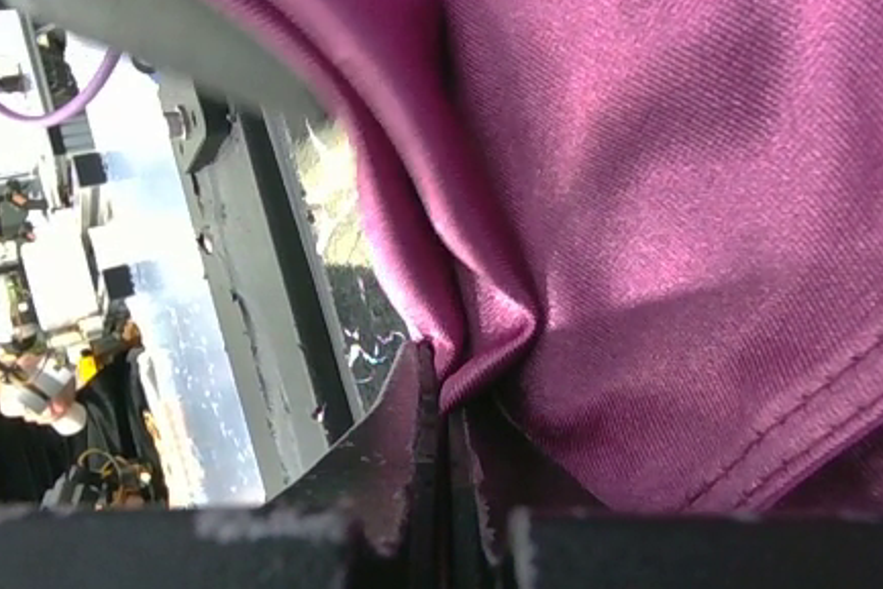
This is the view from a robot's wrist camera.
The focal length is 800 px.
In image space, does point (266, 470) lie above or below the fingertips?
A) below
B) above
A)
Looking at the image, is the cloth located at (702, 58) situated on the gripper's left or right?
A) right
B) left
A)
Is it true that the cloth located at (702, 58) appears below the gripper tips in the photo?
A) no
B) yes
A)
